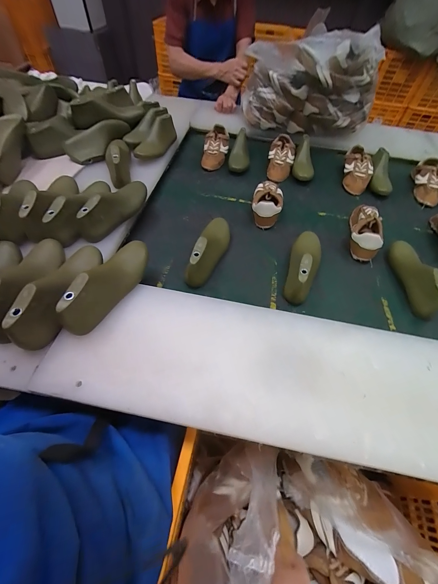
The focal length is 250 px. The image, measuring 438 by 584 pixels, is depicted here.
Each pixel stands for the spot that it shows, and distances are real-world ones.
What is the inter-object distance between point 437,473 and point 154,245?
0.710 meters

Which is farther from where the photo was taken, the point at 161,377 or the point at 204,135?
the point at 204,135

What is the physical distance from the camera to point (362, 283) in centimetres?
64.6

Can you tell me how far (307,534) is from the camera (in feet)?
1.652

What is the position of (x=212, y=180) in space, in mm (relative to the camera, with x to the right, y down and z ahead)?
(-21, -380, 850)

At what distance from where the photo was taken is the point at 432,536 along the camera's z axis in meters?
0.568

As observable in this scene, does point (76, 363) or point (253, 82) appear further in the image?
point (253, 82)

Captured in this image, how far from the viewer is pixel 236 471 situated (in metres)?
0.444

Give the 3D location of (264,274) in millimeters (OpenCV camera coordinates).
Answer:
(118, -45, 641)

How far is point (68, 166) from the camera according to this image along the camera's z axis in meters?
0.775

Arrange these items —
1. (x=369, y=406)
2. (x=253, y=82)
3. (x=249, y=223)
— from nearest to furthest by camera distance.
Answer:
1. (x=369, y=406)
2. (x=249, y=223)
3. (x=253, y=82)

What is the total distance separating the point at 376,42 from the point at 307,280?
2.908 feet

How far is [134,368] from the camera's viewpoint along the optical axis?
43.3 centimetres

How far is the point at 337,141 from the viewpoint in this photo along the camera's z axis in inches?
39.87

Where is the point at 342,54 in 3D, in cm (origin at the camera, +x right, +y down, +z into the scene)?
(39.6, -75.8, 79.7)

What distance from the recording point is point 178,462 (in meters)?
0.443

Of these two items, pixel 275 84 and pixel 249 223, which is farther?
pixel 275 84

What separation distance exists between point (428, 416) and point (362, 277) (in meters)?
0.345

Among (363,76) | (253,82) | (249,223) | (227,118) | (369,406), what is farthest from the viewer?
(227,118)

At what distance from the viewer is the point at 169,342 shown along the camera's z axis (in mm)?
460

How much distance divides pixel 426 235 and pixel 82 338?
983 mm

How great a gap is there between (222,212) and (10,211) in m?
0.519

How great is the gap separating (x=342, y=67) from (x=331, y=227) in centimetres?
54.3
